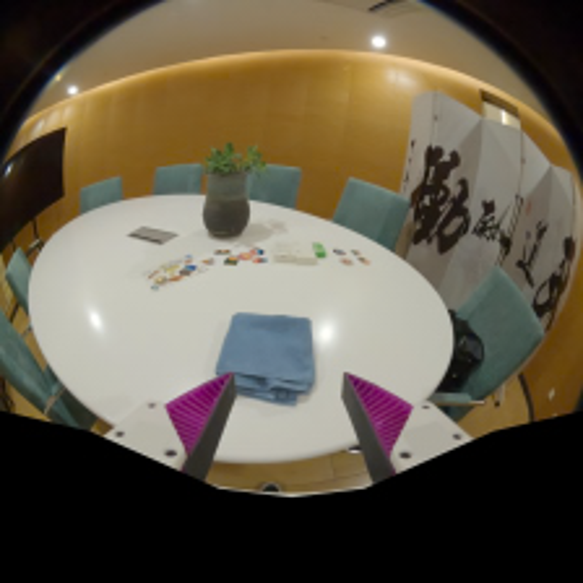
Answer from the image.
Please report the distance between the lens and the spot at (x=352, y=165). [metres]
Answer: Its depth is about 2.395 m.
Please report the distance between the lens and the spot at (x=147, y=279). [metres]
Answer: Its depth is about 0.637 m.
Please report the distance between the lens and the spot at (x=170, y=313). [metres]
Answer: Its depth is about 0.535 m.
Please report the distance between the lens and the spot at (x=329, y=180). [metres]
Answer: Its depth is about 2.622 m.
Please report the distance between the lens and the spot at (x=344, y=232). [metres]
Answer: Its depth is about 1.107 m.
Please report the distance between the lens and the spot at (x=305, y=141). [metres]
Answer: Its depth is about 2.416 m.
